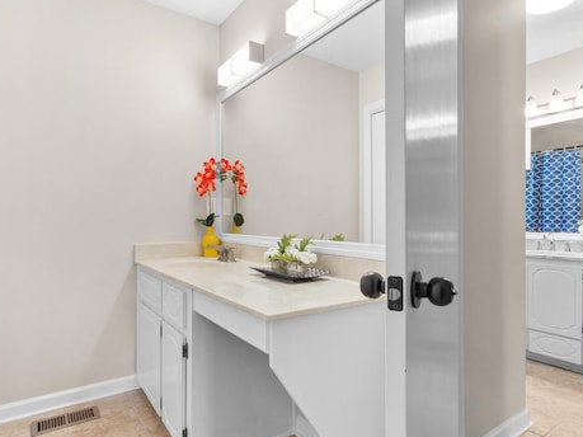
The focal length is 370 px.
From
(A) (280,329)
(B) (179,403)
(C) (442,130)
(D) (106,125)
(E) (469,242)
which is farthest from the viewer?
(D) (106,125)

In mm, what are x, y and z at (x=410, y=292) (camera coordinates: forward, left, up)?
(643, -211, -132)

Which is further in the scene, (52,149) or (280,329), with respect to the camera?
(52,149)

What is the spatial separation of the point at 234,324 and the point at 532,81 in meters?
1.44

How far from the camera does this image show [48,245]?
216 centimetres

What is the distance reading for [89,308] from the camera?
2252 mm

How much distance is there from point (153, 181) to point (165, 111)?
0.47m

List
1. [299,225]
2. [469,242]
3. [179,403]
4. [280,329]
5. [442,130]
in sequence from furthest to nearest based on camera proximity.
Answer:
1. [299,225]
2. [179,403]
3. [469,242]
4. [280,329]
5. [442,130]

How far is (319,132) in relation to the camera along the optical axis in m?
1.86

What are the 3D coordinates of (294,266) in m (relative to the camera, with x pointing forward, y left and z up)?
(1.76, -0.02, -0.23)

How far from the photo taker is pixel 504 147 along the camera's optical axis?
1400 millimetres

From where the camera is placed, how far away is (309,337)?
1.14 m

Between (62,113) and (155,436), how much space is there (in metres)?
1.82

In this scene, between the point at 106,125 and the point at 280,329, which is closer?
the point at 280,329

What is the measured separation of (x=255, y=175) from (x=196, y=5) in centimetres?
120

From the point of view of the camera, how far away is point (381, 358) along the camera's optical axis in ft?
4.19

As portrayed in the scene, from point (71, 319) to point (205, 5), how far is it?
2120mm

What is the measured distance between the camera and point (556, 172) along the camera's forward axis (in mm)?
1504

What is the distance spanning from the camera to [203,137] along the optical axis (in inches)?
105

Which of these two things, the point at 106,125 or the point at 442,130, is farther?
the point at 106,125

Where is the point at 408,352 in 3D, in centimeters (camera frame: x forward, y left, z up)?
(64, -21, -24)

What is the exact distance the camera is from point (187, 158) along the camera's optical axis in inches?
102

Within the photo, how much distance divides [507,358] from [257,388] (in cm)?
105
